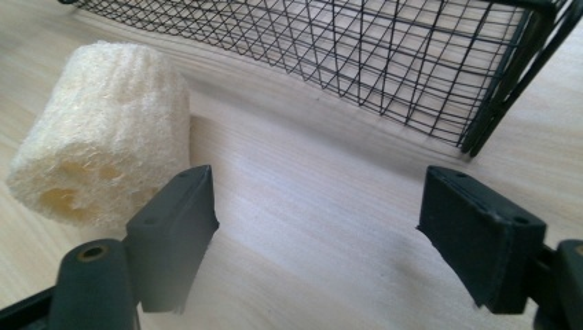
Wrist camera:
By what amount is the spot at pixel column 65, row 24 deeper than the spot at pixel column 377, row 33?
about 8.6 cm
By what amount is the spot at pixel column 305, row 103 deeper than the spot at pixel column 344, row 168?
about 2.5 cm
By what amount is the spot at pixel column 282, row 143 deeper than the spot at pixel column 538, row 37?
about 8.2 cm
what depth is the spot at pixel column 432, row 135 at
about 15.0 cm
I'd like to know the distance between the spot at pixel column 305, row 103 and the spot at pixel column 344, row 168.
about 4.9 cm
